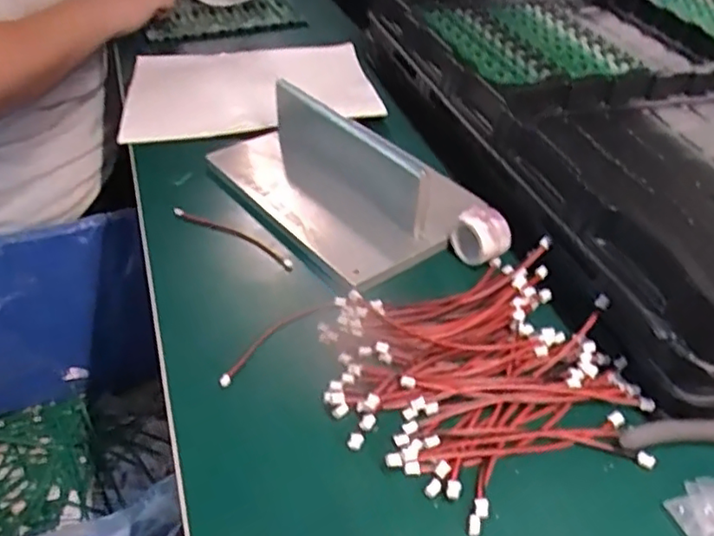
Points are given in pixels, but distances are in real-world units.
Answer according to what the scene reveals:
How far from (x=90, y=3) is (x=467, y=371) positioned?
1.706 feet

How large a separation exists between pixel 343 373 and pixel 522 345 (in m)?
0.106

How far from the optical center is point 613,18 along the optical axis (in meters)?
0.686

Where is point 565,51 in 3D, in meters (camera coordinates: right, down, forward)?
(0.194, -0.201, 0.583)

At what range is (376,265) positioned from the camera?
1.374ft

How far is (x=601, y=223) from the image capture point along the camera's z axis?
0.368 metres

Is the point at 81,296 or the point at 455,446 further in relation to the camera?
the point at 81,296

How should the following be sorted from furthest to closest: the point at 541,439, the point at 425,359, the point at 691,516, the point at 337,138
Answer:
the point at 337,138
the point at 425,359
the point at 541,439
the point at 691,516

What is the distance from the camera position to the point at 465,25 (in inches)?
24.44

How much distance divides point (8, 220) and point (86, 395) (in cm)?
24.1

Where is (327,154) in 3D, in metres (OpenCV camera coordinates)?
(-0.023, -0.089, 0.492)

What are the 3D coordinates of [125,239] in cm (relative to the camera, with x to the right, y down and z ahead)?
(-26.0, -3.2, 70.4)

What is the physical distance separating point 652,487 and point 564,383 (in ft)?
0.221

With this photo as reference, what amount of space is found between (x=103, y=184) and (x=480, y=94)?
0.504 m

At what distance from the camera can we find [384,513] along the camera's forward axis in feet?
0.987

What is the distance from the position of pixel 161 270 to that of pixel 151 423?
42.3 cm

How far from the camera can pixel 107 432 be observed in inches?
30.42

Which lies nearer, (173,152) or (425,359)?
(425,359)

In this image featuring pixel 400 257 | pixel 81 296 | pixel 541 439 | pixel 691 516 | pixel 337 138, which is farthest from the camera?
pixel 81 296

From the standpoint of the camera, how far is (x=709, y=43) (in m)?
0.588

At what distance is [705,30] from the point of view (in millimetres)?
588

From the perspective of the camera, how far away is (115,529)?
439 mm

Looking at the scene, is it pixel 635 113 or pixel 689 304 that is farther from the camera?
pixel 635 113
